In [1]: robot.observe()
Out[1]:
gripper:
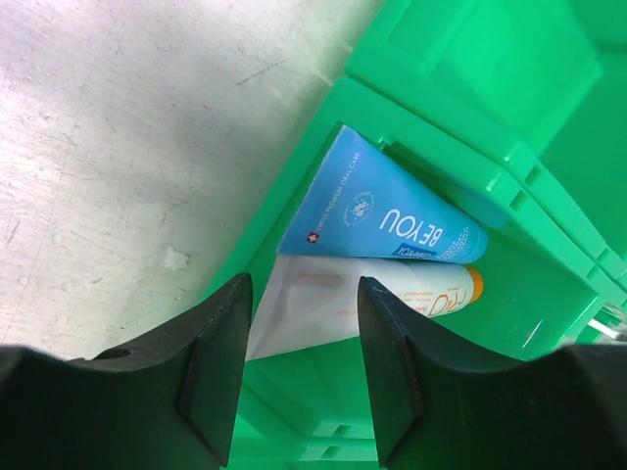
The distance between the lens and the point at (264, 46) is 151 millimetres.
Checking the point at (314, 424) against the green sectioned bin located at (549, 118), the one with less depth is the point at (314, 424).
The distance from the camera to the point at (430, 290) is 198 millimetres.
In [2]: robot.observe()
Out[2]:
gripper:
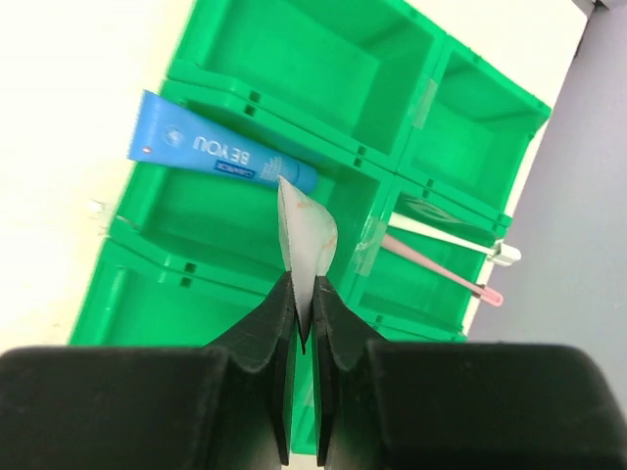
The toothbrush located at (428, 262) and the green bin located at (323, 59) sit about 219 millimetres from each other.
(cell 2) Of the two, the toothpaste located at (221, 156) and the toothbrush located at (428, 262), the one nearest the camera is the toothpaste.
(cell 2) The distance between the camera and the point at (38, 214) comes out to 282 millimetres.
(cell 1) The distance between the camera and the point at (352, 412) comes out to 161 millimetres.
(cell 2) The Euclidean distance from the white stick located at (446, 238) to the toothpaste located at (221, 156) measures 237 millimetres.
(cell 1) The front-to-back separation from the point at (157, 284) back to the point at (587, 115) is 61 millimetres.
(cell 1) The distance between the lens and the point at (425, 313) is 202 millimetres.
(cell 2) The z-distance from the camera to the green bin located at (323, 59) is 345 millimetres.
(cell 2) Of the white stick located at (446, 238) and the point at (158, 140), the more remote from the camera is the white stick located at (446, 238).
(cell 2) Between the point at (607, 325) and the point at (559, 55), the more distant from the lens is the point at (559, 55).
